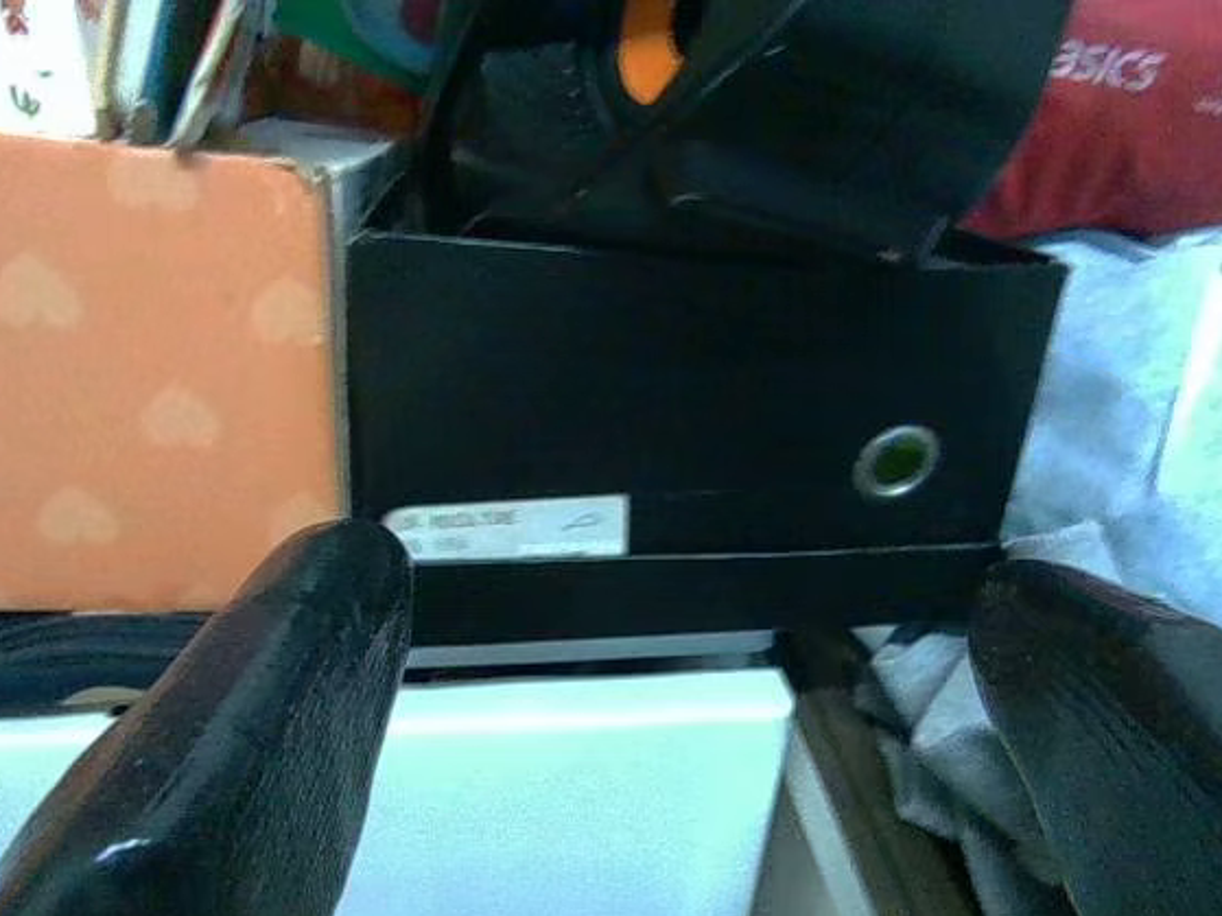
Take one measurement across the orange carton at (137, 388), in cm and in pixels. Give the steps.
Real span ≈ 12.7 cm
Edges: (137, 147), (137, 611)
Span in the image = 611 − 147 = 464 px
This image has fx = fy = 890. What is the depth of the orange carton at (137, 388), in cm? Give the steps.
Distance from the camera = focal length × real span / span in the image = 890 × 12.7 / 464 = 24.4 cm
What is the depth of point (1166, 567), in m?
0.32
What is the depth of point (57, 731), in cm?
26.3
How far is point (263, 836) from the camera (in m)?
0.06
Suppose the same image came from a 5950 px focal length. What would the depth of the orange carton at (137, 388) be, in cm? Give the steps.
Distance from the camera = focal length × real span / span in the image = 5950 × 12.7 / 464 = 162.9 cm
